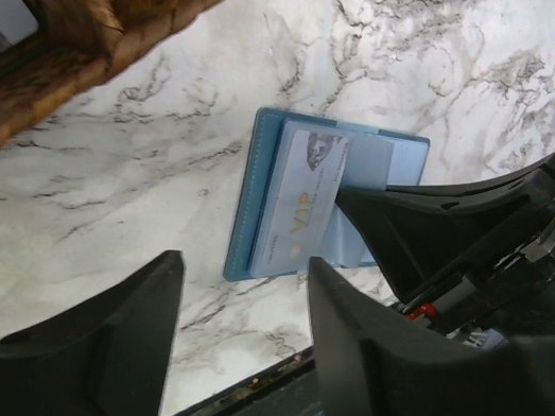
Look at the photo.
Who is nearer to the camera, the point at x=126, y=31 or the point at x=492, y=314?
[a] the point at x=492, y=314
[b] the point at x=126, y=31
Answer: b
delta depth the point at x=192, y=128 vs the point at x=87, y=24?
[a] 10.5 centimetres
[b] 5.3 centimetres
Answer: a
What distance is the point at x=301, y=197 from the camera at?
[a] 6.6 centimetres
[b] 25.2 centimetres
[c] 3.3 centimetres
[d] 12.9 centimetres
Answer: b
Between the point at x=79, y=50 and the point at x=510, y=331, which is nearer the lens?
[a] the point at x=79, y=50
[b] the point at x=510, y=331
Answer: a
